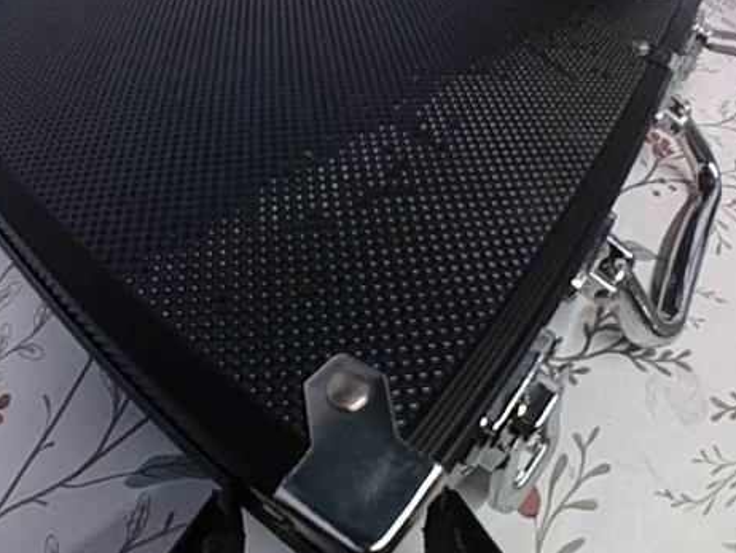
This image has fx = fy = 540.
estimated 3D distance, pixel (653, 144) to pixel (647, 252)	2.6 in
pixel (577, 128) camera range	4.4 in
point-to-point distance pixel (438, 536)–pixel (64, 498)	3.6 in
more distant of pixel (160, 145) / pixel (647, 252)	pixel (647, 252)
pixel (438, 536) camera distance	3.4 in
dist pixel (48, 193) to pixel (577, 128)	4.4 in
